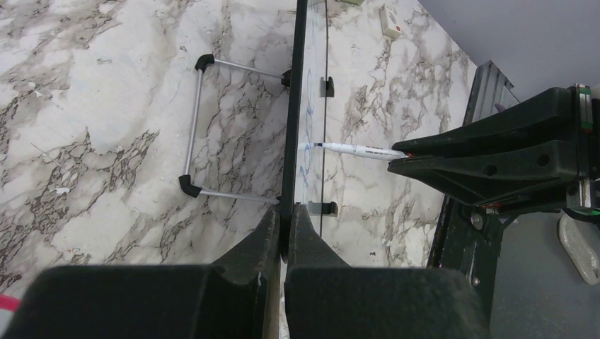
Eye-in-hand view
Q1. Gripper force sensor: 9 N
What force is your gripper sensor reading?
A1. 9 N

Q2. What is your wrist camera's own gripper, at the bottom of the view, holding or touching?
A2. It is gripping the edge of the upright, dark-framed board.

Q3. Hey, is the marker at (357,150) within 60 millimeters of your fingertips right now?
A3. No.

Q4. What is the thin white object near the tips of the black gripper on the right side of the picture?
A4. It is a white marker with a dark tip.

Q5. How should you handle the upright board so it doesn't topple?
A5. Steady it and push gently.

